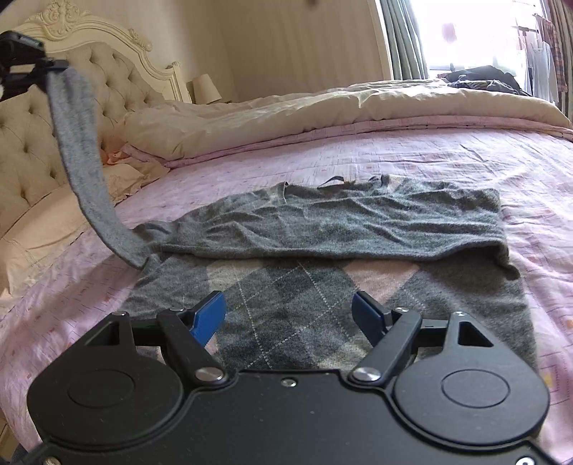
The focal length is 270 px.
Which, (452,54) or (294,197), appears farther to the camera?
(452,54)

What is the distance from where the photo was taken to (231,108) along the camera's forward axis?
121.9cm

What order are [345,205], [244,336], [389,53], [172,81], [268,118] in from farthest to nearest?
[389,53], [172,81], [268,118], [345,205], [244,336]

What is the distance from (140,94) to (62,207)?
0.971m

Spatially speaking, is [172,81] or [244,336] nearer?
[244,336]

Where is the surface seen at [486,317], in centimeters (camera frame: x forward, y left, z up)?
(14.6, -14.1, -6.0)

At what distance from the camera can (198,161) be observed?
0.840 m

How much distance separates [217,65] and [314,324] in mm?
2534

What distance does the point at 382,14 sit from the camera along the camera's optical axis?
158.8 cm

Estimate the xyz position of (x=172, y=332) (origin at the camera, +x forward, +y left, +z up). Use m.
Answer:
(0.075, 0.037, -0.031)

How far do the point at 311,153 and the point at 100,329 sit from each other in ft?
1.915

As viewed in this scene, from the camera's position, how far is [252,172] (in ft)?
1.905

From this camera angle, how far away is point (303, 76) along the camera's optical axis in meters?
2.032

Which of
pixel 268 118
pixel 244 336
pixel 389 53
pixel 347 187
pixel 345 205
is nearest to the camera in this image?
pixel 244 336

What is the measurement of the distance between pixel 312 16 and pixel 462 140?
1973mm

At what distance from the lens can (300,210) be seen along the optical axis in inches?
13.60

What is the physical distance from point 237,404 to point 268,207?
320 millimetres

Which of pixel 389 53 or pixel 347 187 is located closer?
pixel 347 187

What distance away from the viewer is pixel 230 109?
3.945ft

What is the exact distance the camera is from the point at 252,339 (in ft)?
0.629

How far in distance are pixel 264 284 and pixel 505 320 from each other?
20.6 cm

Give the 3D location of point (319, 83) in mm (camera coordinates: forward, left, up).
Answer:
(2012, -251, 1287)

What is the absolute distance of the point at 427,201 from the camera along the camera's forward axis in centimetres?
29.2
